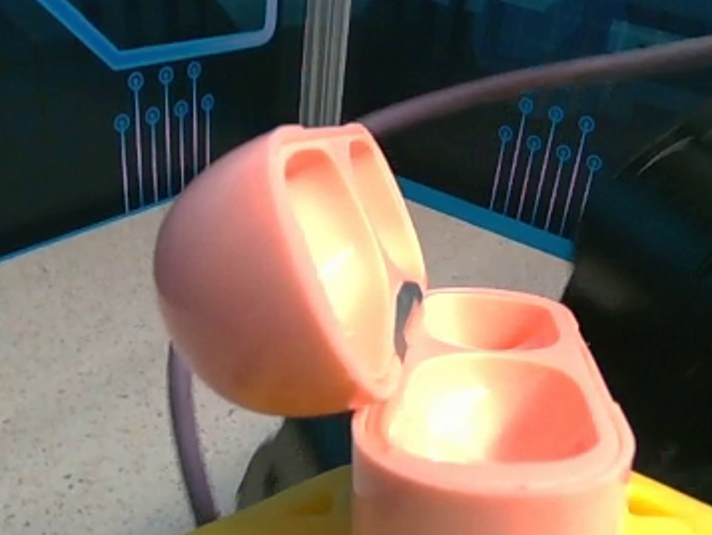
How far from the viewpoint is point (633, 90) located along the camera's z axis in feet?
2.492

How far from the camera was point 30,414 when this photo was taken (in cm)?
54.8

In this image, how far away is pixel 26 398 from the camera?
562mm

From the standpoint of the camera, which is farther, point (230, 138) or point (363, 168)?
point (230, 138)

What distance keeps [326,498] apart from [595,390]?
0.030m

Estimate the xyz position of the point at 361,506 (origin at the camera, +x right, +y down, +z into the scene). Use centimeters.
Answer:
(0.1, 1.7, 5.6)

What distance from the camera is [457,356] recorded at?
0.228 ft

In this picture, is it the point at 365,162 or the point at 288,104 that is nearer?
the point at 365,162

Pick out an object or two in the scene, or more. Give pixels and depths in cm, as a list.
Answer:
- charging case (479, 490): 4.9 cm

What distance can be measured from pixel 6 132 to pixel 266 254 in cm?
72.6

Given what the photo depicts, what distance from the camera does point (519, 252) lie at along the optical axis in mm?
809

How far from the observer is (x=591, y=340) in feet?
0.632

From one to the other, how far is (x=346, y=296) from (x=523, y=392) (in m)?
0.018

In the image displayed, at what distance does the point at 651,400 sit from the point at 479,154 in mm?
751

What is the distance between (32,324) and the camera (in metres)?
0.638

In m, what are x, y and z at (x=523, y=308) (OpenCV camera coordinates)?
(0.020, 0.005, 0.093)

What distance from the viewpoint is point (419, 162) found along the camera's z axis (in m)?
0.959

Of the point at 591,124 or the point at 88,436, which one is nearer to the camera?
the point at 88,436
